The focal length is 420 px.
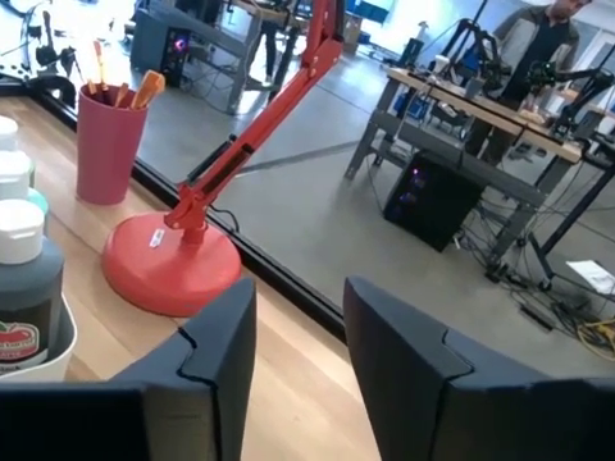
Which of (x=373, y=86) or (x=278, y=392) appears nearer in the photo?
(x=278, y=392)

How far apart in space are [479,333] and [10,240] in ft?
7.326

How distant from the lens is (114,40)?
3.546 metres

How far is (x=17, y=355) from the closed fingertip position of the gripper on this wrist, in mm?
198

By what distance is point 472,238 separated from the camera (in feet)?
9.475

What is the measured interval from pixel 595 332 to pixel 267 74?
305.1cm

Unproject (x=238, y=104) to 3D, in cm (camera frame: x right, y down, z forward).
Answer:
(-57.6, -105.3, 342.9)

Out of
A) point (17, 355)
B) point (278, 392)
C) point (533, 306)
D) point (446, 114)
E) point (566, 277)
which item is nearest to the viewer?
point (17, 355)

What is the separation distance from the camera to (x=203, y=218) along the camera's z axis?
43.8cm

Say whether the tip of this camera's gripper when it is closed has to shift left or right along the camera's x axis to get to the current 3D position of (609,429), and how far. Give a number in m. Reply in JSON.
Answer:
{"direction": "right", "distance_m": 0.026}

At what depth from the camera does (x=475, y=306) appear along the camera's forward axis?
2.322 m

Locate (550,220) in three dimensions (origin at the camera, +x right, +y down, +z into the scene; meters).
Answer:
(1.789, -0.073, 3.247)

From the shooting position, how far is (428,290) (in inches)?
89.76

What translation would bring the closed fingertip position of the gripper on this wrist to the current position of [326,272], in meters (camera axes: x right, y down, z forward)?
(0.085, 0.186, 1.963)

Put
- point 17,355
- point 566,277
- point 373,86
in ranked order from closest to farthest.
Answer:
point 17,355 → point 566,277 → point 373,86

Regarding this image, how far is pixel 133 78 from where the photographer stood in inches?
128.67

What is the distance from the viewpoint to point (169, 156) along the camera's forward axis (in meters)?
2.473

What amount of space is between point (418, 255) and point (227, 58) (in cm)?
228.9

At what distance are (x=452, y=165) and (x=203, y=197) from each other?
2.319 meters

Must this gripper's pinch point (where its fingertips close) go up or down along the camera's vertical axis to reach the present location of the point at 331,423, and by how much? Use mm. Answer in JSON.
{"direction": "down", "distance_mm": 151}

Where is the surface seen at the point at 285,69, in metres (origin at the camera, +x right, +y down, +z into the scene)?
(-0.208, -1.448, 3.733)

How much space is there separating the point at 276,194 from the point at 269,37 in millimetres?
1736

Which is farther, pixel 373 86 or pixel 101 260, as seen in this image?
pixel 373 86

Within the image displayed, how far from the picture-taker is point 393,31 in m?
4.562

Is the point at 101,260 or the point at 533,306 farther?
the point at 533,306

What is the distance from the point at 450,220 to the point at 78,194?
2.415 metres

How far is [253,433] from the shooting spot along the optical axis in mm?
331
